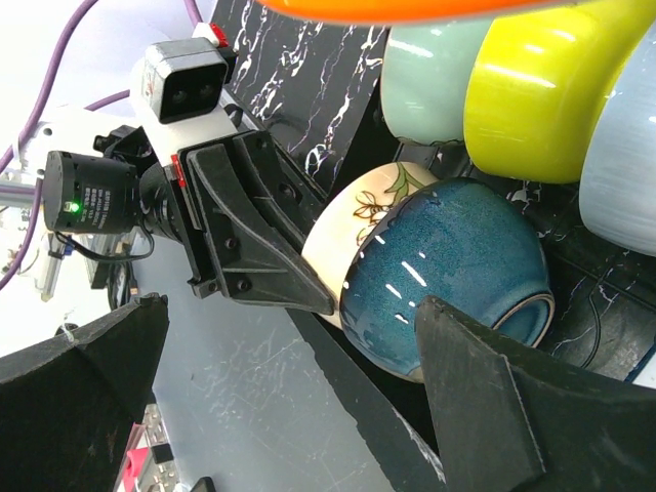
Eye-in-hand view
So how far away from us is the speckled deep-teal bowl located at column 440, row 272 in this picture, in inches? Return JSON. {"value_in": 8.2}
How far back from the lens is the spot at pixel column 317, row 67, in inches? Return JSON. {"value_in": 18.8}
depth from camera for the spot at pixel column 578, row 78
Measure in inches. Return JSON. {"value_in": 7.2}
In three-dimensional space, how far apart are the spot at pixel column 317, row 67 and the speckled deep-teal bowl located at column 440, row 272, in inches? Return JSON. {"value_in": 13.5}
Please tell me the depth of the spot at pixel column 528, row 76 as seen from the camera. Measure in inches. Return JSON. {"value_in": 7.5}
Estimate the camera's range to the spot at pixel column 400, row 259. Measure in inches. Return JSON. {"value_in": 8.5}
